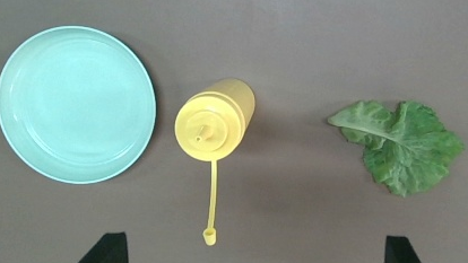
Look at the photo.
To move the lettuce leaf farther from the frame's centre, would a left or right pan of the camera help?
a) right
b) left
b
Knock the lettuce leaf into the yellow squeeze bottle @ (214,122): which way does the yellow squeeze bottle @ (214,122) go on camera, left or right?
a) right
b) left
b
